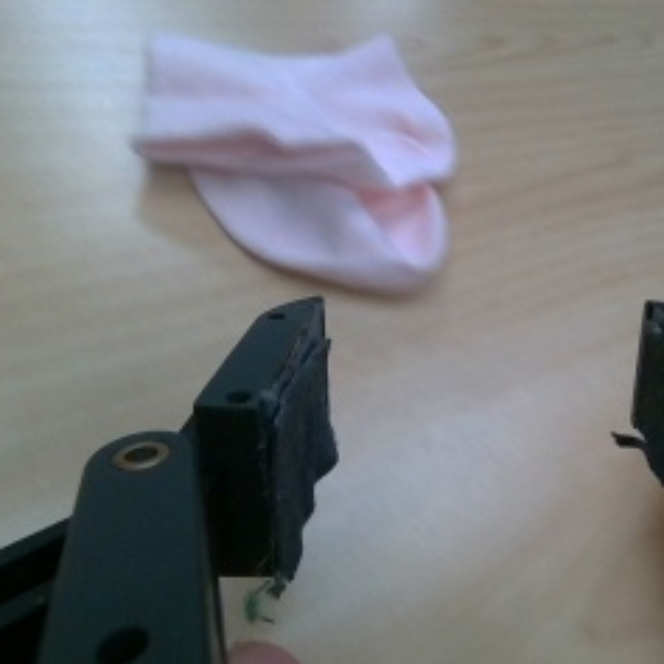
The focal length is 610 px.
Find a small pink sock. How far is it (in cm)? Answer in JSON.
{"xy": [309, 138], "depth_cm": 15.9}
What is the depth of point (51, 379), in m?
0.126
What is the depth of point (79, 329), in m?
0.135
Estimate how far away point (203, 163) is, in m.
0.170
